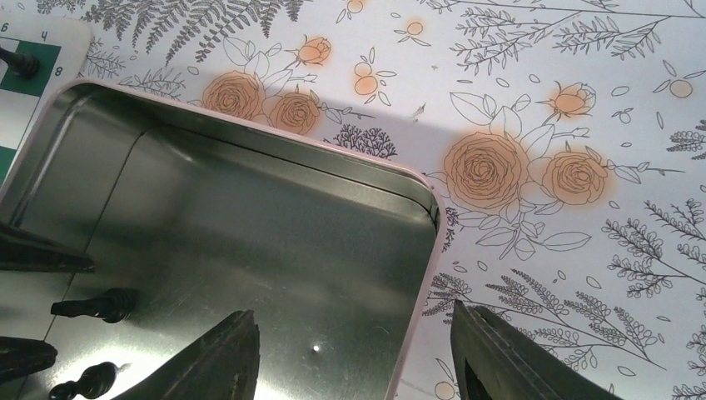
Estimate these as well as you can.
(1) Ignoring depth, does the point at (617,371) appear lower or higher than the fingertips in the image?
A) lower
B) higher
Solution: A
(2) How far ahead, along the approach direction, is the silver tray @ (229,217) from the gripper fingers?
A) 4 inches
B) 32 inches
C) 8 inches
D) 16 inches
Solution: A
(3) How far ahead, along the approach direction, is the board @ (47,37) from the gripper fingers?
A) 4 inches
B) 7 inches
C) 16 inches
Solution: B
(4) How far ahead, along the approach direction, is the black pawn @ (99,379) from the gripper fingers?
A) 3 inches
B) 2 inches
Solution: B
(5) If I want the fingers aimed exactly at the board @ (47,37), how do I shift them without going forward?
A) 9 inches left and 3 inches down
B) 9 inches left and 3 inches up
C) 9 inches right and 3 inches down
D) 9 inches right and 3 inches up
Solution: B
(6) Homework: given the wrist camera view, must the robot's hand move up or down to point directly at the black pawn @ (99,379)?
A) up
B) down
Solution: B
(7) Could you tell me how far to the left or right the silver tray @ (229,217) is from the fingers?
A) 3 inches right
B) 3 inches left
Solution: B
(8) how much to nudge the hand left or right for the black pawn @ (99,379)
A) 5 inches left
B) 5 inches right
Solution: A
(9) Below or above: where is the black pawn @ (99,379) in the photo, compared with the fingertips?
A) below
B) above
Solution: A
